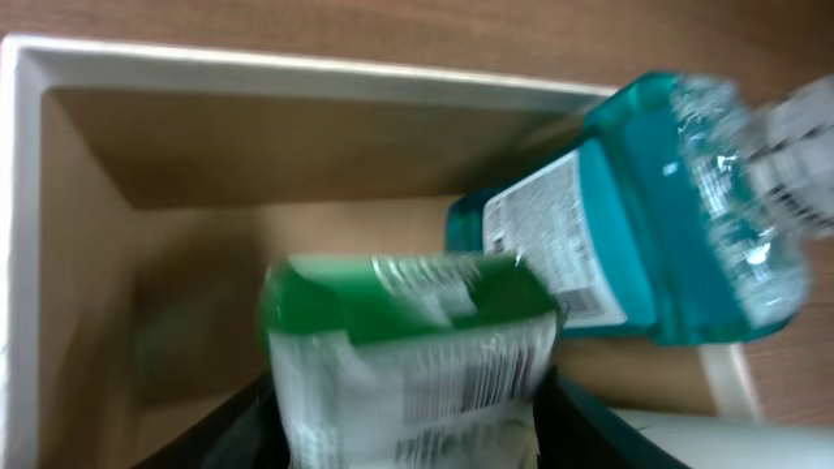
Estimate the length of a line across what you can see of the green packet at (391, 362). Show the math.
True span ≈ 5.0 cm
Endpoints: (271, 365), (548, 360)
Apparent span = √((548 − 271)² + (365 − 360)²) = 277 px
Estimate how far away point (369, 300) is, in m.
0.076
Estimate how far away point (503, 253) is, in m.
0.167
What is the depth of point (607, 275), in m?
0.128
